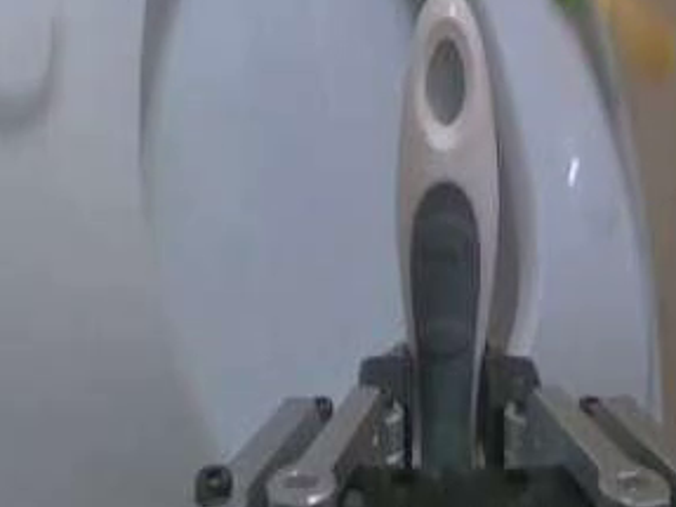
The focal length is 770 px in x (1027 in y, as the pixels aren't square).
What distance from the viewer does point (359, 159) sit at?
0.41 m

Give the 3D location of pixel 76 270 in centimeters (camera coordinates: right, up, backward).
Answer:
(-8.2, -0.3, -25.0)

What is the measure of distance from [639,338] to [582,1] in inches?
6.16

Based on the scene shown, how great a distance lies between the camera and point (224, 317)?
0.36 m

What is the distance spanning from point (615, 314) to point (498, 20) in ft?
0.45

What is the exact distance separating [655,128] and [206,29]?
55.1 cm

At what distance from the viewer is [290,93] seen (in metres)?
0.40

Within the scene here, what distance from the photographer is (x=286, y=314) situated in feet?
1.23

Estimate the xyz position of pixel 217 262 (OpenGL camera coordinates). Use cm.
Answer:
(-5.5, -0.2, -35.8)

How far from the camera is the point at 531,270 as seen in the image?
386 millimetres

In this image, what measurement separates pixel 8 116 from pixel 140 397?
0.256 feet

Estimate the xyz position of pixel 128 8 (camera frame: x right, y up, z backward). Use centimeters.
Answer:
(-7.9, 7.0, -29.2)

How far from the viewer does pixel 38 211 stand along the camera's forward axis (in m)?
0.25

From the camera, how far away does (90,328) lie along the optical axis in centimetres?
25.1

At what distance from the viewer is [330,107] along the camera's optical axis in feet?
1.34

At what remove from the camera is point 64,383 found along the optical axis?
0.24 metres

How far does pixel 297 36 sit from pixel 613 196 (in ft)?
0.60
